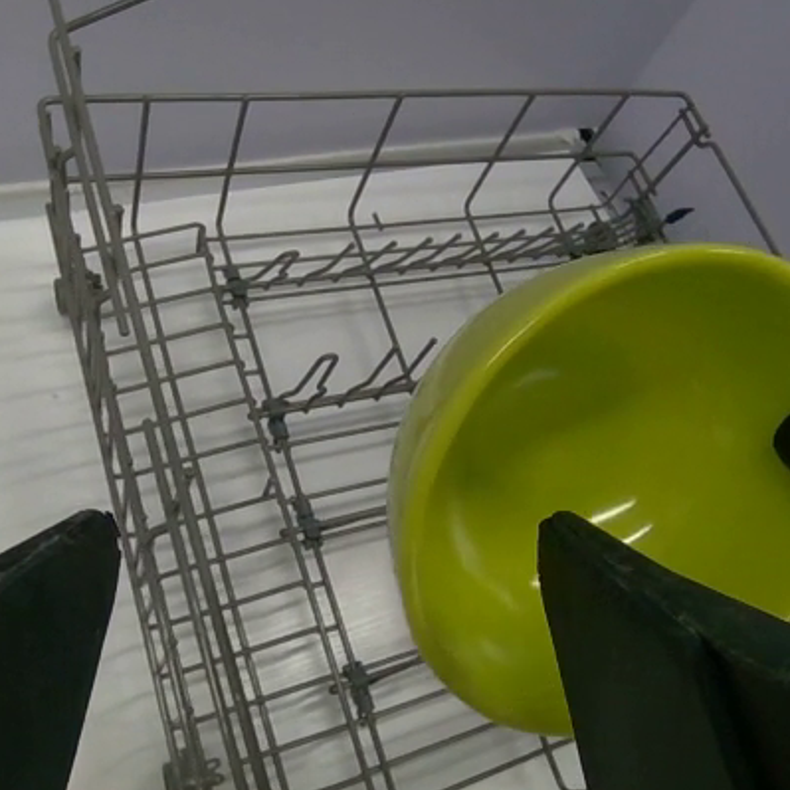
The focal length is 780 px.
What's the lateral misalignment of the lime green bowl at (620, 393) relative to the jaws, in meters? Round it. right 0.07 m
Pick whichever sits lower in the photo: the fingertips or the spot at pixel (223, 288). the fingertips
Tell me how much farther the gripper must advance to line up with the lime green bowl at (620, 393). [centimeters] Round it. 5 cm
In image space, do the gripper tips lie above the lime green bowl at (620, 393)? no
